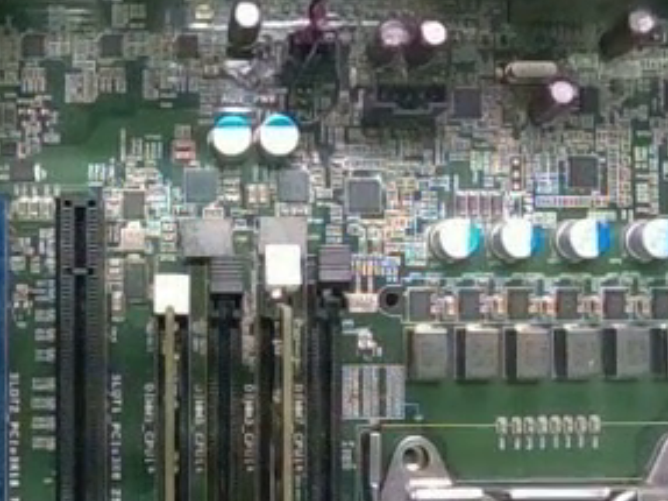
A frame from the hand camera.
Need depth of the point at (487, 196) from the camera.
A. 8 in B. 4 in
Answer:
A
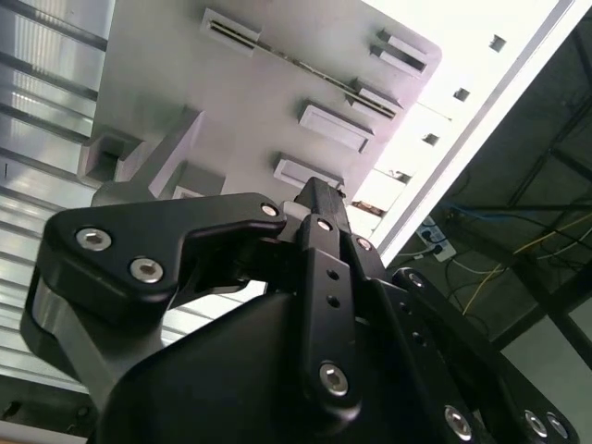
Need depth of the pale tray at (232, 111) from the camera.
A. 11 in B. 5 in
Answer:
A
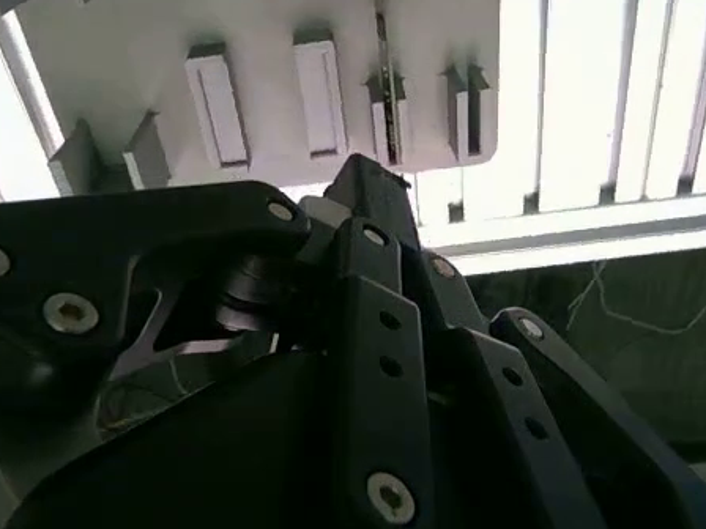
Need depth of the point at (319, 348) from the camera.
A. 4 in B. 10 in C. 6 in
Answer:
A
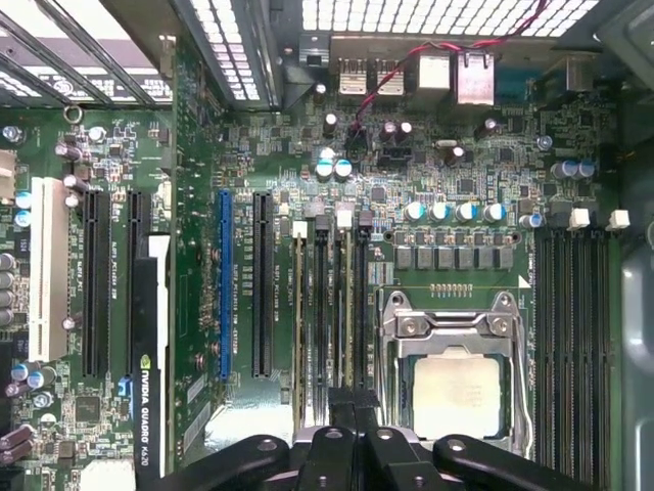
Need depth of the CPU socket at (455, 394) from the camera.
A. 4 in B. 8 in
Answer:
B
